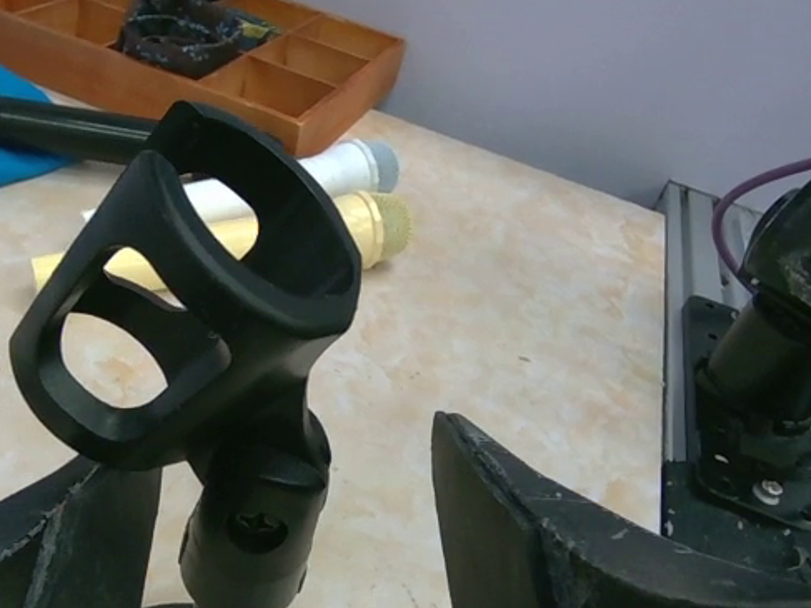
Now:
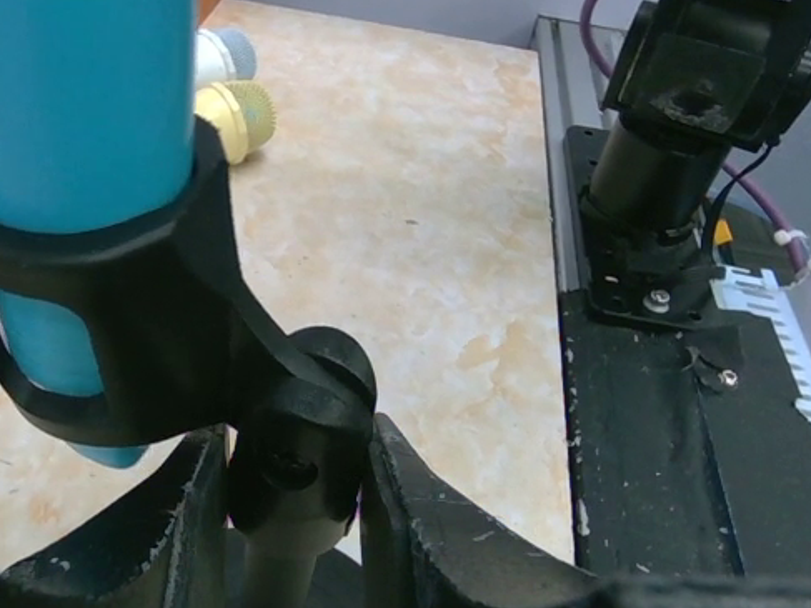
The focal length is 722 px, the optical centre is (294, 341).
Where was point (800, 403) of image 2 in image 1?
out of view
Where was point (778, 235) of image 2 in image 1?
out of view
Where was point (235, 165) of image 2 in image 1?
[365, 270]
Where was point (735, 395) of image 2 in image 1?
out of view
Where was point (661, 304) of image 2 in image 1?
[772, 495]
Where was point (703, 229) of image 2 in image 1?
out of view
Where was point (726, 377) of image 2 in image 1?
out of view
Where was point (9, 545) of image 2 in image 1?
hidden
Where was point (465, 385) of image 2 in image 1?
hidden
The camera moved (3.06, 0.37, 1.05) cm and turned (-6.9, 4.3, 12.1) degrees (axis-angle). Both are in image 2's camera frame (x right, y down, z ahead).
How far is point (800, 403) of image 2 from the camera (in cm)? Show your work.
In image 1: out of view, so can't triangulate
Depth ≈ 34.5 cm
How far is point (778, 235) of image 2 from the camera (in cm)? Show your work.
In image 1: out of view, so can't triangulate
Depth ≈ 44.4 cm
